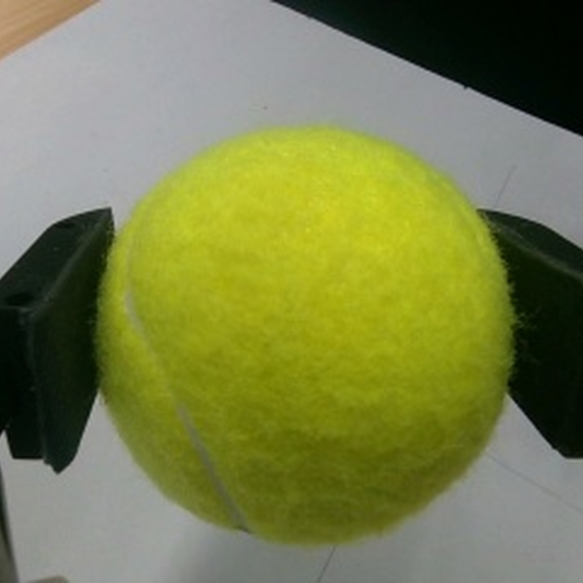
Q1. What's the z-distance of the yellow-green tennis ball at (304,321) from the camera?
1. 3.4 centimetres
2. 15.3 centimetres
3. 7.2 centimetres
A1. 3. 7.2 centimetres

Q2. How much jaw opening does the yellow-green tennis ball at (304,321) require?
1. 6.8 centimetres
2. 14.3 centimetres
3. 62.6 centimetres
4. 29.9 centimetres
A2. 1. 6.8 centimetres

